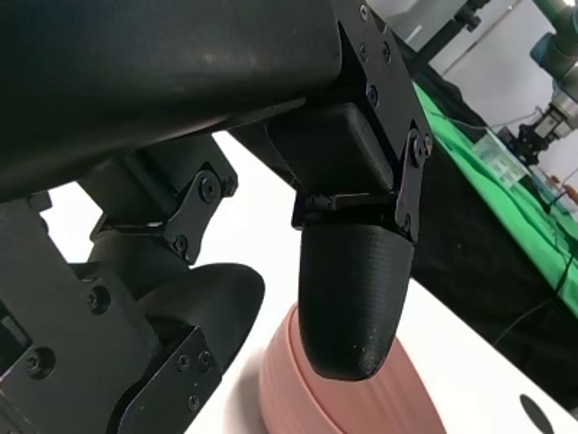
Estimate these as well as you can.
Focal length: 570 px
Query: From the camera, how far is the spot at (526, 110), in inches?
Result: 76.4
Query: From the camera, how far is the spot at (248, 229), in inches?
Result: 18.9
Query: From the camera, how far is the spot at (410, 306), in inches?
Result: 23.9
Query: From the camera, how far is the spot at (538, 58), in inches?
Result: 52.9
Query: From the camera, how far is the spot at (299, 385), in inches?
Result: 10.9
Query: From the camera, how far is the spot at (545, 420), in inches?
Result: 25.2
